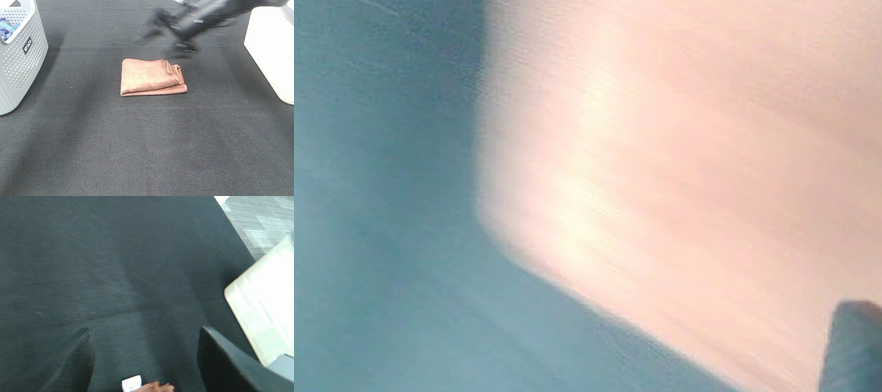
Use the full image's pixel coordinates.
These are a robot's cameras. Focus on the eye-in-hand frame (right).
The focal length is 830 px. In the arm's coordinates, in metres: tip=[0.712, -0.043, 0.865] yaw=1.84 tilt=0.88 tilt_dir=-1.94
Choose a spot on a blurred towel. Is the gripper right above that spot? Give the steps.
Blurred towel: pixel (712, 81)
Spot straight below the gripper: (839, 321)
Offset right in the picture ≈ -0.031 m
Offset up in the picture ≈ 0.064 m
Picture right, in the arm's axes = (cos(yaw), sin(yaw)) = (cos(1.84), sin(1.84)) = (-0.266, 0.964)
Picture up, in the arm's axes = (-sin(yaw), cos(yaw)) = (-0.964, -0.266)
Move = offset right × picture right + offset up × picture up = -0.031 × (-0.266, 0.964) + 0.064 × (-0.964, -0.266) = (-0.053, -0.047) m
New position = tip + move = (0.712, -0.043) + (-0.053, -0.047) = (0.659, -0.090) m
Length of the move = √((-0.053)² + (-0.047)²) = 0.071 m
Lined up (within 0.02 m)? 0.071 ≥ 0.02, so no
